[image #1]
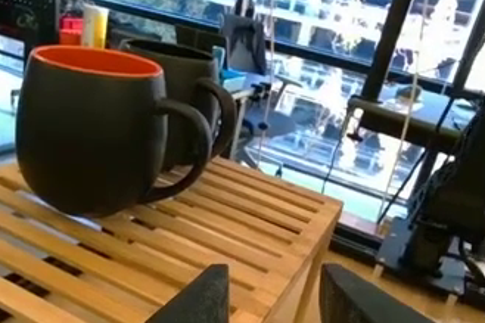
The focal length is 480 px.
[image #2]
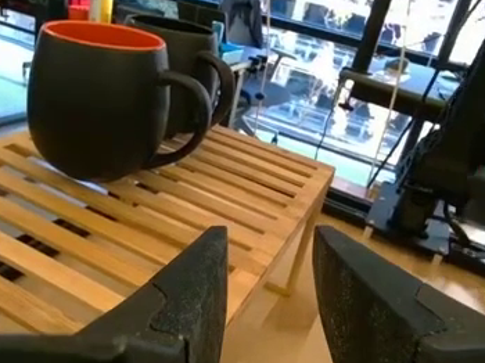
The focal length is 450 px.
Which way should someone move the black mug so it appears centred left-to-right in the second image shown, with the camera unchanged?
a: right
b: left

a

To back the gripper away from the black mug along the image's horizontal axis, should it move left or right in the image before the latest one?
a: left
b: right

b

